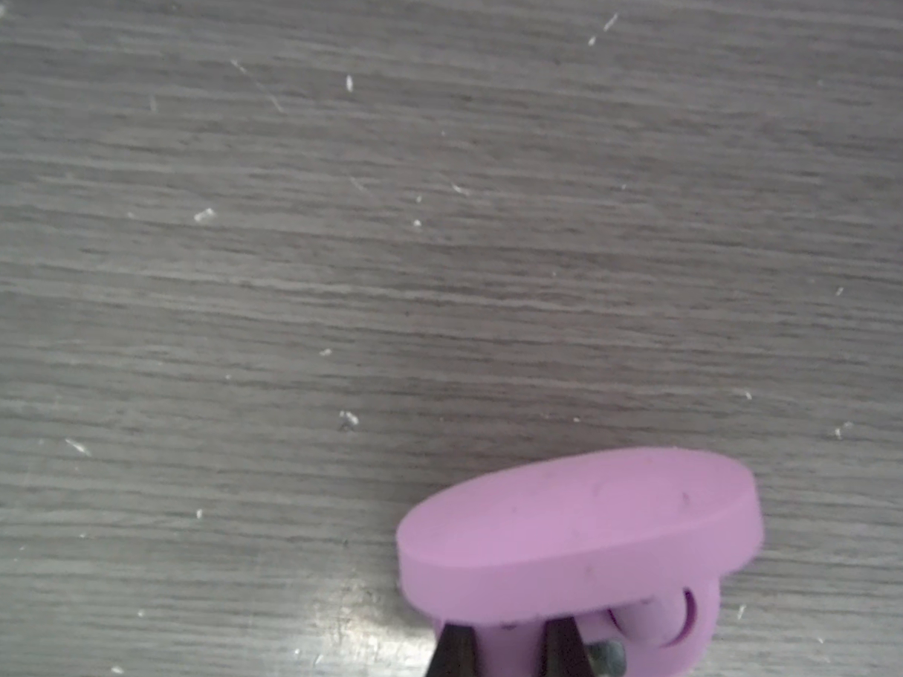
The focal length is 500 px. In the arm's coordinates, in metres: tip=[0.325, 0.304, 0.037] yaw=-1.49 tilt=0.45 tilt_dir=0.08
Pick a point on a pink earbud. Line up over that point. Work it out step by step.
Pink earbud: at (507, 666)
Where the gripper would land: (517, 634)
Error right in the image ≈ -0.001 m
Error up in the image ≈ 0.002 m
Image right, in the arm's axes = (cos(yaw), sin(yaw)) = (cos(-1.49), sin(-1.49)) = (0.081, -0.997)
Image up, in the arm's axes = (-sin(yaw), cos(yaw)) = (0.997, 0.081)
Move = error right * image right + error up * image up = -0.001 * (0.081, -0.997) + 0.002 * (0.997, 0.081) = (0.002, 0.001) m
New position = tip + move = (0.325, 0.304) + (0.002, 0.001) = (0.327, 0.305) m
Length of the move = sqrt(0.002^2 + 0.001^2) = 0.002 m
Lined up already (within 0.02 m)? 0.002 < 0.02, so yes
